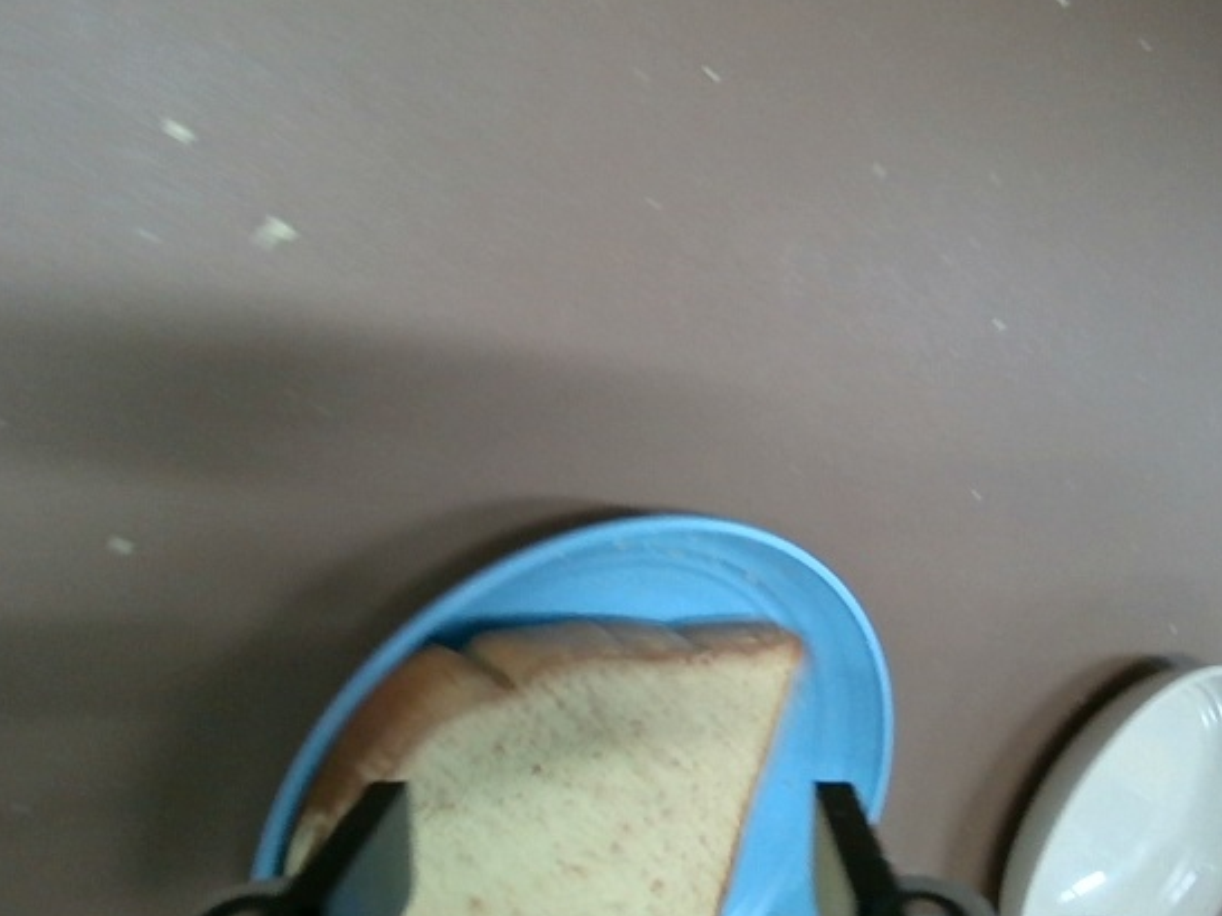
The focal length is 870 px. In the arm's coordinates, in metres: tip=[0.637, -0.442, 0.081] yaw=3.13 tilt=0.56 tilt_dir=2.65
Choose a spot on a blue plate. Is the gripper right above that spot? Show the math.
Blue plate: at (671, 568)
Spot straight below the gripper: (491, 653)
Error right in the picture ~ 0.057 m
Error up in the picture ~ 0.008 m
Picture right, in the arm's axes = (cos(yaw), sin(yaw)) = (cos(3.13), sin(3.13)) = (-1.000, 0.012)
Picture up, in the arm's axes = (-sin(yaw), cos(yaw)) = (-0.012, -1.000)
Move = error right * picture right + error up * picture up = 0.057 * (-1.000, 0.012) + 0.008 * (-0.012, -1.000) = (-0.057, -0.007) m
New position = tip + move = (0.637, -0.442) + (-0.057, -0.007) = (0.580, -0.449) m
Length of the move = sqrt((-0.057)**2 + (-0.007)**2) = 0.057 m
Lined up (within 0.02 m)? 0.057 >= 0.02, so no
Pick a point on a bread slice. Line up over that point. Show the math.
Bread slice: at (577, 758)
Spot straight below the gripper: (491, 653)
Error right in the picture ~ 0.018 m
Error up in the picture ~ -0.034 m
Picture right, in the arm's axes = (cos(yaw), sin(yaw)) = (cos(3.13), sin(3.13)) = (-1.000, 0.012)
Picture up, in the arm's axes = (-sin(yaw), cos(yaw)) = (-0.012, -1.000)
Move = error right * picture right + error up * picture up = 0.018 * (-1.000, 0.012) + (-0.034) * (-0.012, -1.000) = (-0.018, 0.034) m
New position = tip + move = (0.637, -0.442) + (-0.018, 0.034) = (0.619, -0.408) m
Length of the move = sqrt((-0.018)**2 + 0.034**2) = 0.038 m
Already lined up (within 0.02 m)? 0.038 >= 0.02, so no
